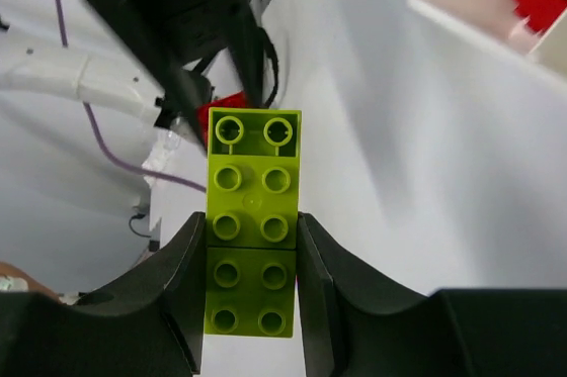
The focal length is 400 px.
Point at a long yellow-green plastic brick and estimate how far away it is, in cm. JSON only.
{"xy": [254, 144], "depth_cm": 13.8}
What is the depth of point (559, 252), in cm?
23.4
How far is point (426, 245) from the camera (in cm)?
31.5
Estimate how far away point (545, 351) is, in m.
0.031
